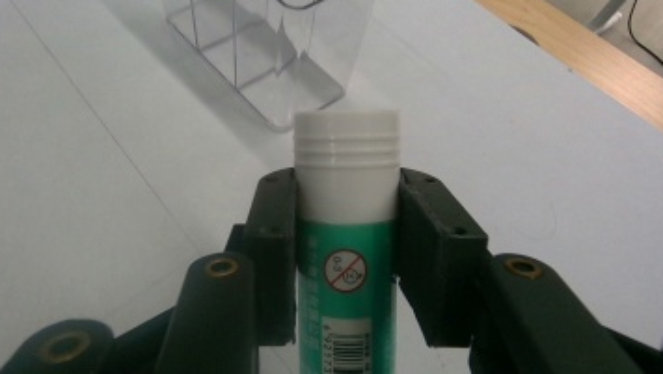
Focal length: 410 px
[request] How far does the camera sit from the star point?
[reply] can't see any star point
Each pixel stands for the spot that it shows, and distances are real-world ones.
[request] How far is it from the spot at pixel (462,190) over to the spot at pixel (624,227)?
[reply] around 0.104 metres
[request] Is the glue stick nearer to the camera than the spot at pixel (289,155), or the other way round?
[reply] the glue stick
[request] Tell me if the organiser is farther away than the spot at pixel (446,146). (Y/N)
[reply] N
